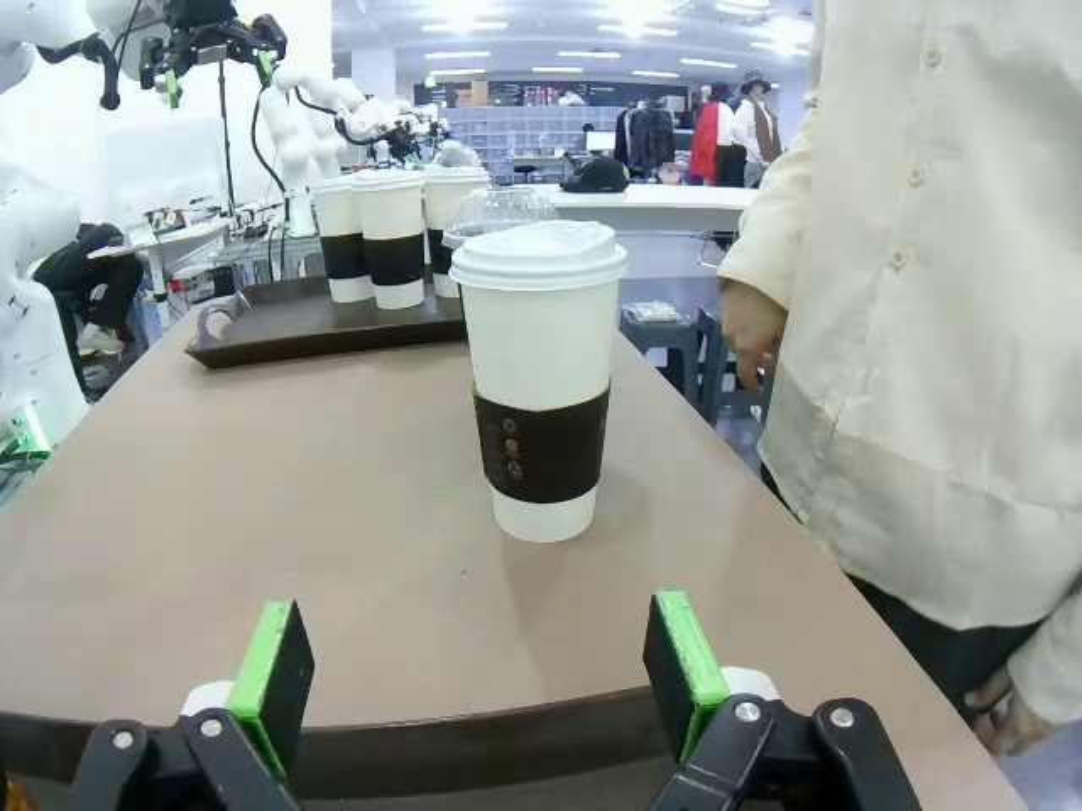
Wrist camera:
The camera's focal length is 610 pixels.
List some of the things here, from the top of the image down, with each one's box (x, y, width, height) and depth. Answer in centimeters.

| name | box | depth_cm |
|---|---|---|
| black cap | [561, 157, 68, 36] | 200.3 |
| white paper cup | [424, 164, 66, 133] | 71.3 |
| white paper cup | [357, 169, 69, 140] | 68.4 |
| white paper cup | [309, 174, 66, 130] | 71.8 |
| white counter | [531, 184, 225, 47] | 186.5 |
| white paper cup | [450, 220, 177, 322] | 27.1 |
| dark brown tray | [186, 277, 281, 91] | 74.3 |
| blue-gray stool | [697, 308, 72, 118] | 228.0 |
| blue-gray stool | [619, 309, 81, 100] | 223.1 |

